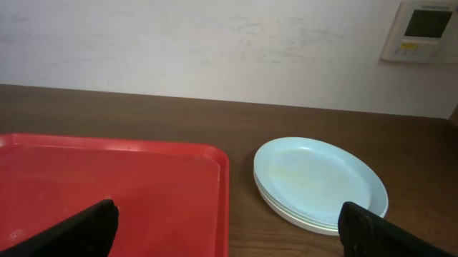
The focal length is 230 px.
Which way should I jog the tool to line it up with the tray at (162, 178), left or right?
Left, that's it.
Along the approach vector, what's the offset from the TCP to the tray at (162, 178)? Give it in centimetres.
Roughly 21.1 cm ahead of the tips.
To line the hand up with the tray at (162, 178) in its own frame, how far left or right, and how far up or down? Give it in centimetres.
It's 9.7 cm left and 14.3 cm down in the gripper's frame.
